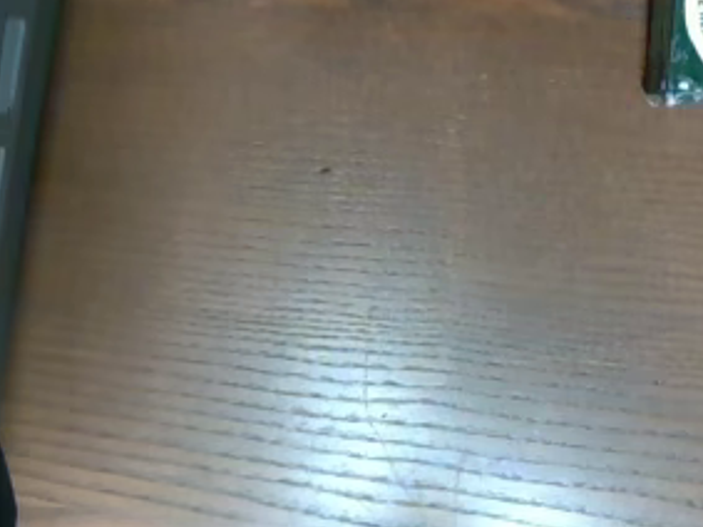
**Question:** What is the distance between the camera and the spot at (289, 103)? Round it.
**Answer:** 27 centimetres

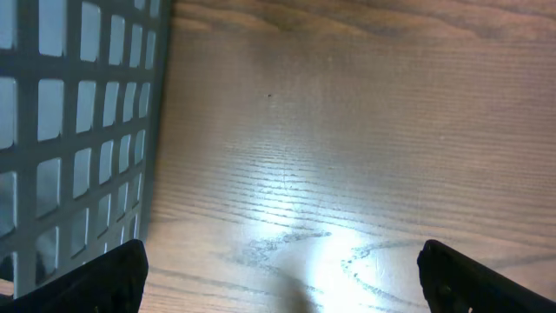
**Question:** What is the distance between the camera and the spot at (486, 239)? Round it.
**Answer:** 26 centimetres

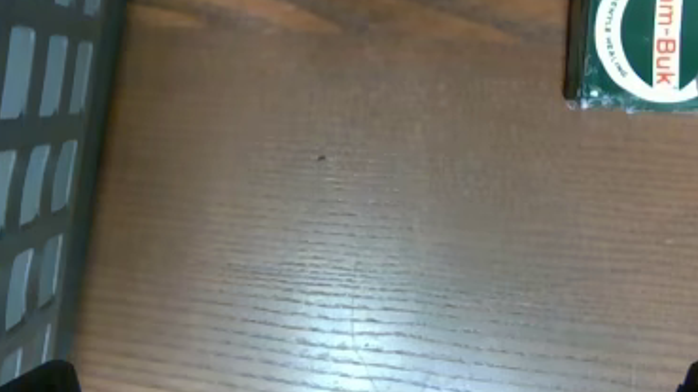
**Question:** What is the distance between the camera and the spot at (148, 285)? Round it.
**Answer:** 29 centimetres

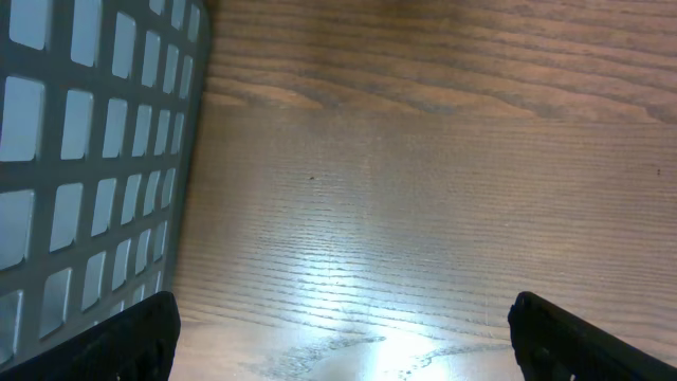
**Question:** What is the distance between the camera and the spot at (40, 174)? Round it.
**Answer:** 12 centimetres

